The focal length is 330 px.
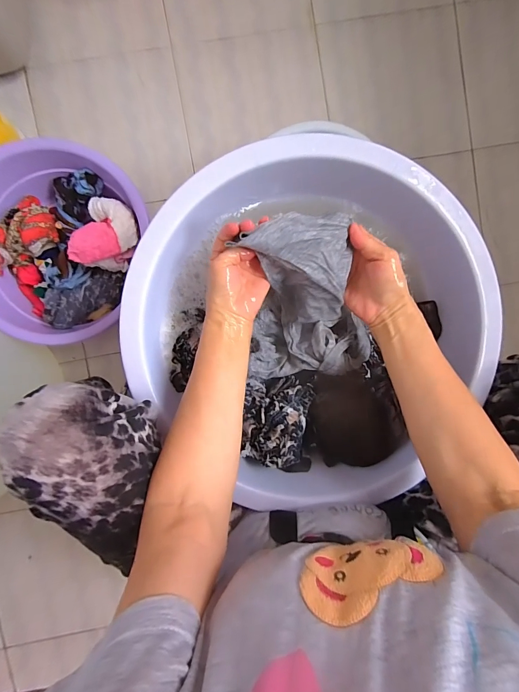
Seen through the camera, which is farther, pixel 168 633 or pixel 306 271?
pixel 306 271

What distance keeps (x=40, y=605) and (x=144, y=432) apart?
72.9 cm

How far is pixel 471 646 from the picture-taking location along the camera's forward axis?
17.9 centimetres

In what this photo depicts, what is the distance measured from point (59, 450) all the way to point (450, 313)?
45.8 centimetres

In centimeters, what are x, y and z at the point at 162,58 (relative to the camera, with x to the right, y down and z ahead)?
(-19.7, -58.5, 67.8)

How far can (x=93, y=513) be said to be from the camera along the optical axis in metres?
0.281

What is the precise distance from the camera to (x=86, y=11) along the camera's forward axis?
0.667 meters

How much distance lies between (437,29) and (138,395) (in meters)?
0.958

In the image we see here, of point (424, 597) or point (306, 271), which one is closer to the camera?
point (424, 597)

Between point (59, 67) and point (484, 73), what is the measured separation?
2.922 ft

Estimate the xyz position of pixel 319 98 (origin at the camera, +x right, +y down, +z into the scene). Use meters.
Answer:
(0.127, -0.523, 0.706)

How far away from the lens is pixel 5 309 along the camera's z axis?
2.016 feet

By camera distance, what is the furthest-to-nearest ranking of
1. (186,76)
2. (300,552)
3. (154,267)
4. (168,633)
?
(186,76), (154,267), (300,552), (168,633)

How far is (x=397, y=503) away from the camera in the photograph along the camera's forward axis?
410 millimetres

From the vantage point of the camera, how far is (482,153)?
29.17 inches

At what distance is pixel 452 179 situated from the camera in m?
0.761

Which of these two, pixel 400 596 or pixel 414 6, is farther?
pixel 414 6

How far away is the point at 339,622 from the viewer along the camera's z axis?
0.650 feet

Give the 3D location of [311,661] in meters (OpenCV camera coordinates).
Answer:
(0.028, 0.169, 0.179)

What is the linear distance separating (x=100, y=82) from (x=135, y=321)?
608mm

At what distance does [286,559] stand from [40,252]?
2.233ft

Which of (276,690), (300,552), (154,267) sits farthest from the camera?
(154,267)

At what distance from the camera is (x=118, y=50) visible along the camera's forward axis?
66.9 cm
